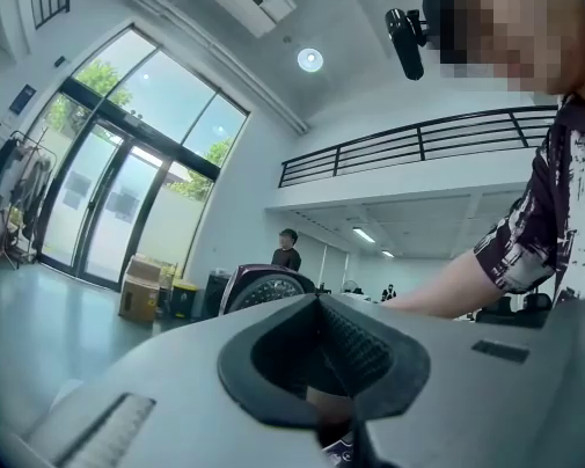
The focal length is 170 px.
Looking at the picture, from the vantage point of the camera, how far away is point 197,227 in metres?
3.224

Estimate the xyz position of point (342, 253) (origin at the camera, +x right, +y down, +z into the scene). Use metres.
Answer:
(1.903, 0.765, 6.596)

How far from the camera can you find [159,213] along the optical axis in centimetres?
277.4

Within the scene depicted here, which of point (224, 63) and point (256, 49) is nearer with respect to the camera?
point (224, 63)

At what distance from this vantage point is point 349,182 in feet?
8.502

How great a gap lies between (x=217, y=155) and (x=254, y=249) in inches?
85.94

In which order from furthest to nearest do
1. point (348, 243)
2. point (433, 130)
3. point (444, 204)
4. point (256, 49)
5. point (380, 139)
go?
point (348, 243), point (256, 49), point (380, 139), point (444, 204), point (433, 130)

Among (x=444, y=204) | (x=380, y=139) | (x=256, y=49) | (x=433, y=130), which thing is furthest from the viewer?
(x=256, y=49)

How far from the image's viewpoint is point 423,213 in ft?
9.160

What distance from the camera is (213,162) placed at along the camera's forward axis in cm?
337.0

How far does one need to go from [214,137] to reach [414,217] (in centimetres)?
454.9

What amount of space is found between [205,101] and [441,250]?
7.712 m

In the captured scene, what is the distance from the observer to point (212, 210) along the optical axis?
324.0cm

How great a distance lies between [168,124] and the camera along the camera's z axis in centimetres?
263.5

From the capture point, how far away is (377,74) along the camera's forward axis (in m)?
2.917

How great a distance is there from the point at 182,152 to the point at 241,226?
6.147ft

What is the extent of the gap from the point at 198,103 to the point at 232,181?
1906mm

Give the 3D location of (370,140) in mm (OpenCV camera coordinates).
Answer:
(1417, -1707, 2735)

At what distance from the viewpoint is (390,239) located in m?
4.716

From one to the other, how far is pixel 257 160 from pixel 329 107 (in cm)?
239.1

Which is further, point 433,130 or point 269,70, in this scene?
point 269,70

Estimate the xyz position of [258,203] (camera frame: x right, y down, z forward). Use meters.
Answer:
(-0.764, -0.681, 3.895)

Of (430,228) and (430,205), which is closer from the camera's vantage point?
(430,205)
